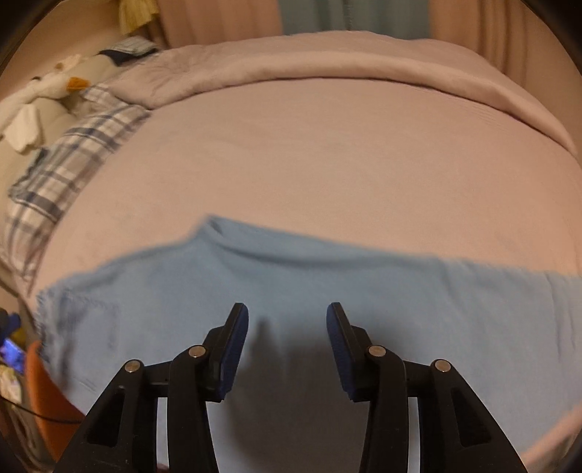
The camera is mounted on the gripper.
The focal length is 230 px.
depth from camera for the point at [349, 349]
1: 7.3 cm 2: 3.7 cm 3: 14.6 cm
1
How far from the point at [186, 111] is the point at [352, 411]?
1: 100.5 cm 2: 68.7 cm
2
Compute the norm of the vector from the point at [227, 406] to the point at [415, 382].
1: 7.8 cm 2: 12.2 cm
2
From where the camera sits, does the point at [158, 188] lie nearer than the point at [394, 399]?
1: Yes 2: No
2
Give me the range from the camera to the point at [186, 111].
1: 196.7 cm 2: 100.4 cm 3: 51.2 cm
3
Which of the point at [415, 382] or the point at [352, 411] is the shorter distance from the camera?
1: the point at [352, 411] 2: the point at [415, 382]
2
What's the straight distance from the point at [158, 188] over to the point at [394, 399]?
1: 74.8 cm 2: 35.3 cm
2
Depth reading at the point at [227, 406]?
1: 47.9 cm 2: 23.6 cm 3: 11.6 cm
3
